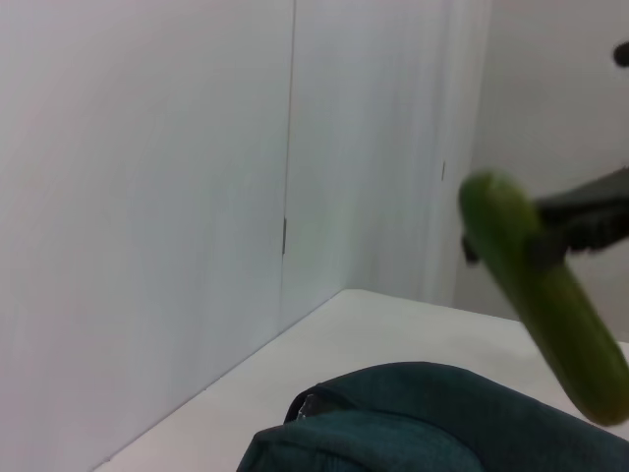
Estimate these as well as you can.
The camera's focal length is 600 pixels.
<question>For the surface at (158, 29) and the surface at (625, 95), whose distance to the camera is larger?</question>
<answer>The surface at (625, 95)</answer>
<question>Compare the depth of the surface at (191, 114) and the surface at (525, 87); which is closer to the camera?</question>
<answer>The surface at (191, 114)</answer>
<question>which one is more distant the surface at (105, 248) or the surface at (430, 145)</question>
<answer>The surface at (430, 145)</answer>
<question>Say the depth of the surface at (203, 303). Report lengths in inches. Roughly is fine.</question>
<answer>22 in</answer>
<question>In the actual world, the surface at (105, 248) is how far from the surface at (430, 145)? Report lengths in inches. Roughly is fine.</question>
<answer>35 in</answer>
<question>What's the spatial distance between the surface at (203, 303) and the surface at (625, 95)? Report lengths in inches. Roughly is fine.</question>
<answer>53 in</answer>
